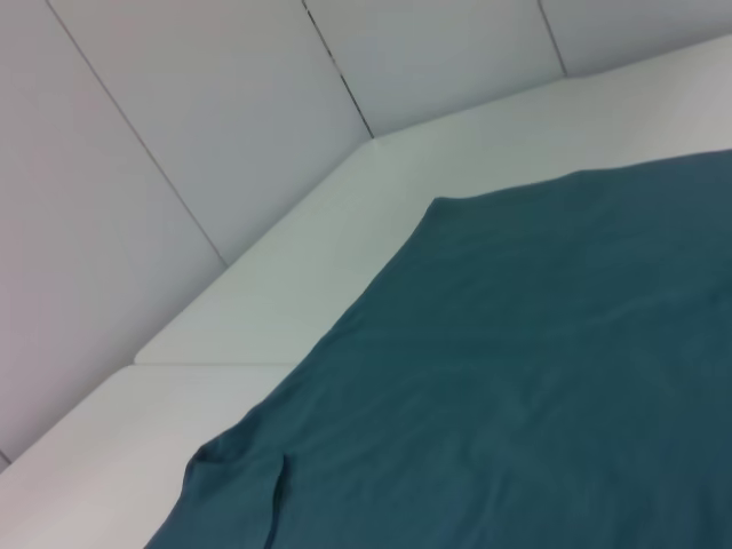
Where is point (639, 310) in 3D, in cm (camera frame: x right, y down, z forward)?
(18.1, 2.2, 47.3)

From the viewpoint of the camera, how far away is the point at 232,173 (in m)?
1.064

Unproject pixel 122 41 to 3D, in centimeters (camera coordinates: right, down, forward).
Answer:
(-33.7, -31.8, 94.3)

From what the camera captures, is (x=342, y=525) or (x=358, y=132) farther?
(x=358, y=132)

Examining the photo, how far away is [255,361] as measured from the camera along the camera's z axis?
0.708 meters

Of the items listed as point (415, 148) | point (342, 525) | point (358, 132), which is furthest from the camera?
point (358, 132)

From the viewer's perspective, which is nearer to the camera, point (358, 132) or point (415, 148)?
point (415, 148)

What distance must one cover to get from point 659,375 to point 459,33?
2.443ft

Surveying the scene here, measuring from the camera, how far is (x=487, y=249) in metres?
0.660

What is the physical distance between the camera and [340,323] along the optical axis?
68.2 cm

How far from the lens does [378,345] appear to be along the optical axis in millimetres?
608

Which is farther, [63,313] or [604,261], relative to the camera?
[63,313]

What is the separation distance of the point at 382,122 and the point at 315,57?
0.519ft

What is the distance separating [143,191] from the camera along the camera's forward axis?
962 millimetres

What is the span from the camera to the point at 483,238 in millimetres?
684

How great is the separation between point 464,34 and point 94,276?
2.040 feet

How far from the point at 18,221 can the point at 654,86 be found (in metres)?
0.768

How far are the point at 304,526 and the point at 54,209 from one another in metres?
0.607

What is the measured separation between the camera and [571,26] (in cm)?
92.8

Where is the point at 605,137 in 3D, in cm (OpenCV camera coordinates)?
(24.9, -15.0, 74.8)

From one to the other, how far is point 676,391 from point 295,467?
0.268 metres

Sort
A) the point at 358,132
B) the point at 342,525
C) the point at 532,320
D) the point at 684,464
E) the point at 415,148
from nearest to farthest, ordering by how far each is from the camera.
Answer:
1. the point at 684,464
2. the point at 342,525
3. the point at 532,320
4. the point at 415,148
5. the point at 358,132

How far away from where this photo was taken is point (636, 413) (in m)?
0.395
